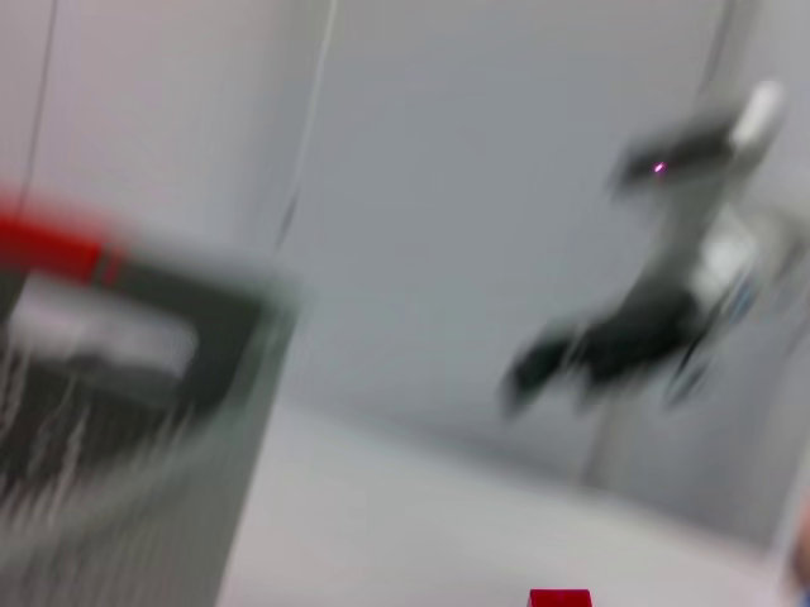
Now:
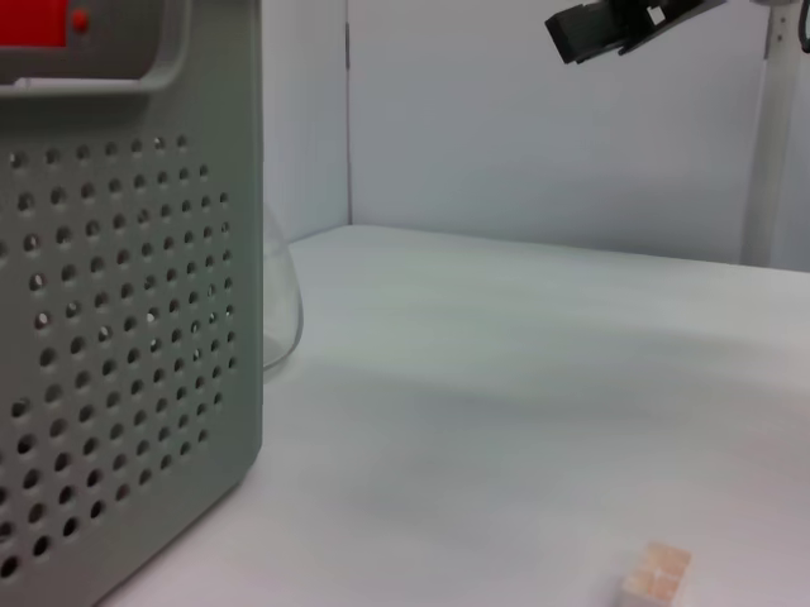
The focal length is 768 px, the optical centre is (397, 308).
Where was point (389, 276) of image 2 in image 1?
[301, 439]
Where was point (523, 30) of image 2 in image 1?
[448, 235]
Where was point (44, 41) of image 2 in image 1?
[77, 247]
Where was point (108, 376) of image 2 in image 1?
out of view
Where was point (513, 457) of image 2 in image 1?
out of view
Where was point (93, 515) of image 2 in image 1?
out of view
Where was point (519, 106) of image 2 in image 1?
[434, 296]
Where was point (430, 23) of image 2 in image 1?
[369, 209]
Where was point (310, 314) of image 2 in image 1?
hidden
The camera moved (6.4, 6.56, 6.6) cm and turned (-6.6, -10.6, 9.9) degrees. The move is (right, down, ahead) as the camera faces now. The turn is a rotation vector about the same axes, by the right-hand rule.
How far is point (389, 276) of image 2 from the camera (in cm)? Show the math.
Same point in image 1: (301, 439)
Lens distortion: small
Without the rotation = (301, 439) rotated by (6.6, 10.6, -9.9) degrees = (459, 351)
Shift in y = 351 - 276 = 75 px
Pixels from centre = 351 - 308 = 43 px
Depth = (focal length * move down - pixels from centre * move ahead) / shift = (768 * 6.56 - 43 * 6.6) / 75 = (5038.08 - 283.8) / 75 = 4754.28 / 75 = 63.4 cm
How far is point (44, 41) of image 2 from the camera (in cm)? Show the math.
Same point in image 1: (77, 247)
Lens distortion: small
Without the rotation = (77, 247) rotated by (6.6, 10.6, -9.9) degrees = (218, 205)
Shift in x = 218 - 44 = 174 px
Pixels from centre = 218 - 397 = -179 px
Depth = (focal length * move right - pixels from centre * move ahead) / shift = (768 * 6.4 - (-179) * 6.6) / 174 = (4915.2 - (-1181.4)) / 174 = 6096.6 / 174 = 35.0 cm
